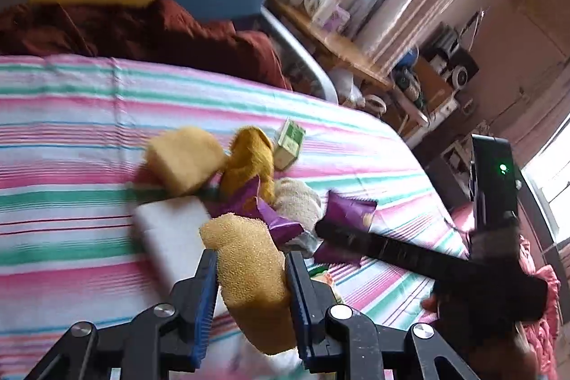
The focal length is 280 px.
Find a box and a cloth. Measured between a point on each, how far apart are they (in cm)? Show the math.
Box: pixel (288, 147), depth ≈ 34.1 cm
Cloth: pixel (250, 157), depth ≈ 24.6 cm
Gap across the image ≈ 5.2 cm
Depth gap = 34.1 - 24.6 = 9.5 cm
Distance = √(gap across the image² + depth gap²) = √(5.2² + 9.5²) = 10.8 cm
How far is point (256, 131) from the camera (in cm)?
25.6
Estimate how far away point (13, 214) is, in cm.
15.3
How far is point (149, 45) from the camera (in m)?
0.530
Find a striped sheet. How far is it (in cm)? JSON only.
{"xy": [47, 139], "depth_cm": 20.3}
